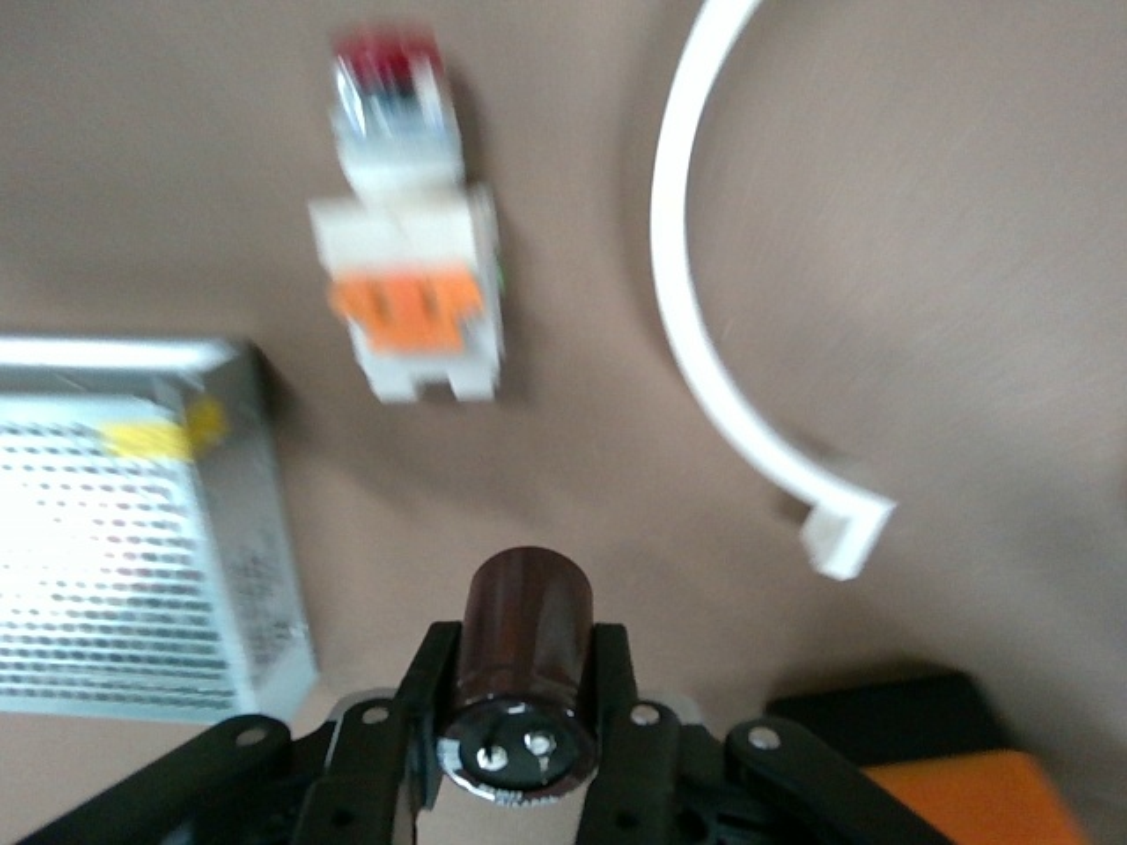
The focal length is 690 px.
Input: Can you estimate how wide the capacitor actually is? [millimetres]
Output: about 24 mm
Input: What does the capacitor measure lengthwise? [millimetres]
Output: about 51 mm
